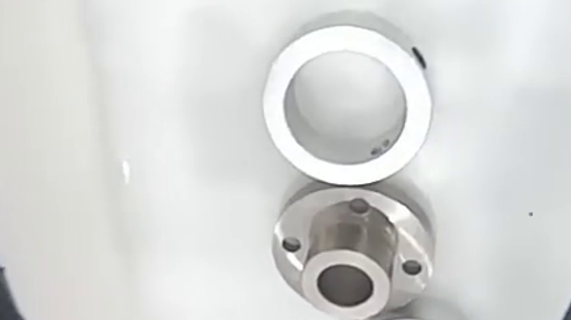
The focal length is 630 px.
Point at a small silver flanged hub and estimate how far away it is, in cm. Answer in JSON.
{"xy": [356, 250], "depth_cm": 19.6}
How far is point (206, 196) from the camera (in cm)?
23.0
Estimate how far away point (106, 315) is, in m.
0.276
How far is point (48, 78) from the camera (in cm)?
21.8
